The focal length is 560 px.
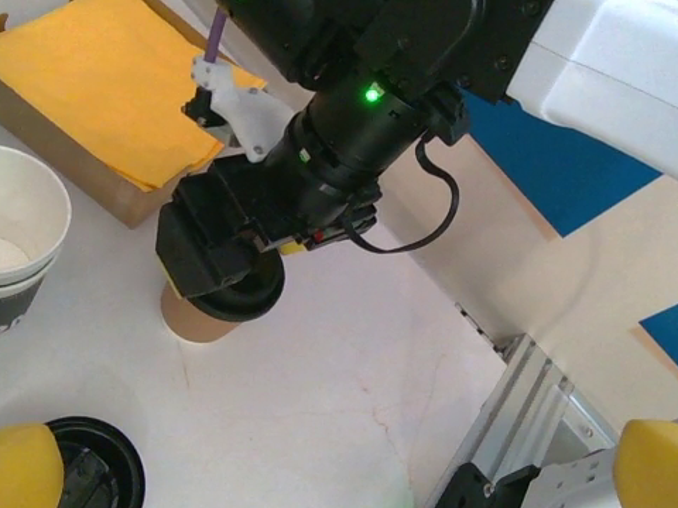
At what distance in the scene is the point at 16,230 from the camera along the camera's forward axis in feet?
1.247

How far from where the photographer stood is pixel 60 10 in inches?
20.33

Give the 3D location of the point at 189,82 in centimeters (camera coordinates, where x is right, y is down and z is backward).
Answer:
(-15.4, -17.7, -56.5)

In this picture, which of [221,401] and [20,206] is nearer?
[20,206]

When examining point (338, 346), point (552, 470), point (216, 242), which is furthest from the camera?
point (338, 346)

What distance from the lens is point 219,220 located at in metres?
0.320

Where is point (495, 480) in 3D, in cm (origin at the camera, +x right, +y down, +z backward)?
(15.8, 23.0, -56.9)

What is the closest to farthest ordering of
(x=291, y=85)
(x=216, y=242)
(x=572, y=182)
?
(x=216, y=242) < (x=572, y=182) < (x=291, y=85)

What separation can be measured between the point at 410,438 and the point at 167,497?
0.238 m

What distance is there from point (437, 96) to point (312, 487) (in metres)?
0.347

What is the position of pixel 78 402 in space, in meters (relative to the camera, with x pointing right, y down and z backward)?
(-0.192, 0.110, -0.405)

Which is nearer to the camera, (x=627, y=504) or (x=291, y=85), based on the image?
(x=627, y=504)

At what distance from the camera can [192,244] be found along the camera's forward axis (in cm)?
31.8

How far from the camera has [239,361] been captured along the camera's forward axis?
488mm

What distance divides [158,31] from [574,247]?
20.03 inches

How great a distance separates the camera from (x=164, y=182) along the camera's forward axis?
472mm

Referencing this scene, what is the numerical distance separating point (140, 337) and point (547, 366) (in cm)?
49.6

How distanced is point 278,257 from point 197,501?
7.60 inches

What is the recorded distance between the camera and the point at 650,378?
64.4 cm

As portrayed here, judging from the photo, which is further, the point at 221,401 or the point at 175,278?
the point at 221,401

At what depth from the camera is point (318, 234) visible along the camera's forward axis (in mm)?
340

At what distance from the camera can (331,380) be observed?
0.527 metres

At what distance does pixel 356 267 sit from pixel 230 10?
371 mm
